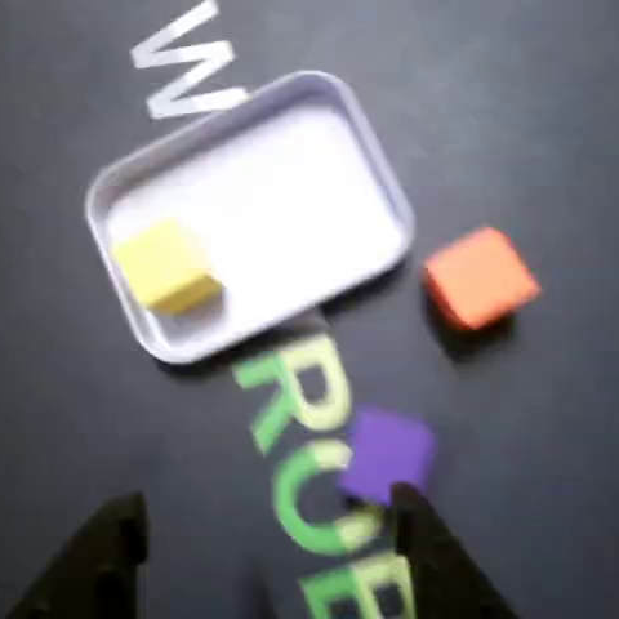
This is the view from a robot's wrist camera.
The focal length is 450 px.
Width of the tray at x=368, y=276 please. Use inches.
Around 4.8 inches, I'd say.
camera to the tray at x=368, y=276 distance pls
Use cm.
Roughly 17.8 centimeters from the viewpoint.
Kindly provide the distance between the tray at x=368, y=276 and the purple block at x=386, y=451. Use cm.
That's roughly 6.7 centimeters.
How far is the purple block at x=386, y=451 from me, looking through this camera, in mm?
About 160 millimeters from the camera.
